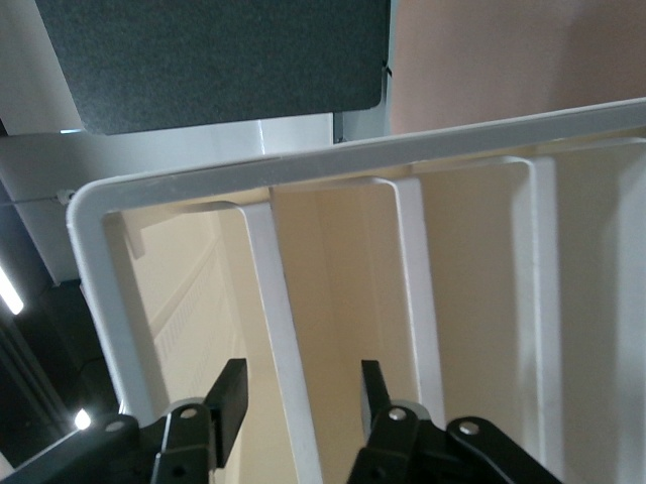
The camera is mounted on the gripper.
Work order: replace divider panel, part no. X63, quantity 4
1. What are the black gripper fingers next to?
The black gripper fingers are next to a pale, ribbed plastic structure with a rounded corner.
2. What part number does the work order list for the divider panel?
X63
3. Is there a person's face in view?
No, none is visible.
4. Tell me the depth offset from the spot @ (272, 291) to the spot at pixel (477, 205). Answer in cm.
Around 5.1cm.
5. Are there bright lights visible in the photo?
Yes, bright lights are visible on the left side.
